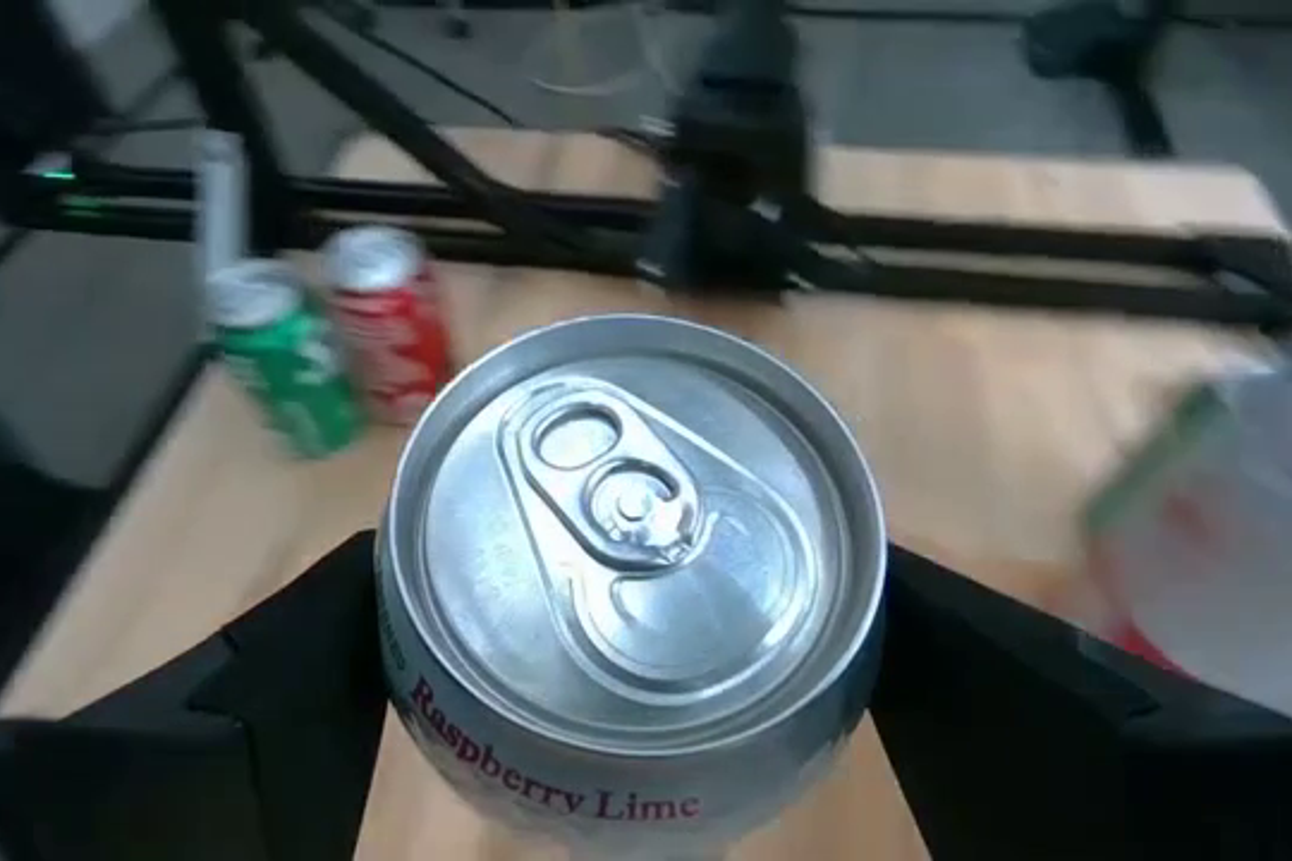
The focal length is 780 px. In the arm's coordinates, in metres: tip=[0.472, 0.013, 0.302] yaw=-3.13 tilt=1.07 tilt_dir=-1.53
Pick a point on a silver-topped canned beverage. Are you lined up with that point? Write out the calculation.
Silver-topped canned beverage: at (632, 534)
Where the gripper would land if lowered straight down: (640, 561)
Error right in the image ≈ -0.002 m
Error up in the image ≈ -0.011 m, after correcting for the viewing angle (in raw pixels, the point is above the landing spot)
Image right, in the arm's axes = (cos(yaw), sin(yaw)) = (cos(-3.13), sin(-3.13)) = (-1.000, -0.012)
Image up, in the arm's axes = (-sin(yaw), cos(yaw)) = (0.012, -1.000)
Move = error right × image right + error up × image up = -0.002 × (-1.000, -0.012) + (-0.011) × (0.012, -1.000) = (0.002, 0.011) m
New position = tip + move = (0.472, 0.013) + (0.002, 0.011) = (0.474, 0.024) m
Distance to move = √(0.002² + 0.011²) = 0.011 m
Lined up (within 0.02 m)? 0.011 < 0.02, so yes
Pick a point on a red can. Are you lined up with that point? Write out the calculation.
Red can: at (388, 319)
Where the gripper would land if lowered straight down: (640, 561)
Error right in the image ≈ -0.124 m
Error up in the image ≈ 0.278 m
Image right, in the arm's axes = (cos(yaw), sin(yaw)) = (cos(-3.13), sin(-3.13)) = (-1.000, -0.012)
Image up, in the arm's axes = (-sin(yaw), cos(yaw)) = (0.012, -1.000)
Move = error right × image right + error up × image up = -0.124 × (-1.000, -0.012) + 0.278 × (0.012, -1.000) = (0.127, -0.277) m
New position = tip + move = (0.472, 0.013) + (0.127, -0.277) = (0.599, -0.264) m
Distance to move = √(0.127² + (-0.277)²) = 0.305 m
Lined up (within 0.02 m)? 0.305 ≥ 0.02, so no
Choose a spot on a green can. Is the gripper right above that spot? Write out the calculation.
Green can: at (281, 355)
Where the gripper would land if lowered straight down: (640, 561)
Error right in the image ≈ -0.183 m
Error up in the image ≈ 0.258 m
Image right, in the arm's axes = (cos(yaw), sin(yaw)) = (cos(-3.13), sin(-3.13)) = (-1.000, -0.012)
Image up, in the arm's axes = (-sin(yaw), cos(yaw)) = (0.012, -1.000)
Move = error right × image right + error up × image up = -0.183 × (-1.000, -0.012) + 0.258 × (0.012, -1.000) = (0.186, -0.256) m
New position = tip + move = (0.472, 0.013) + (0.186, -0.256) = (0.658, -0.243) m
Distance to move = √(0.186² + (-0.256)²) = 0.316 m
Lined up (within 0.02 m)? 0.316 ≥ 0.02, so no
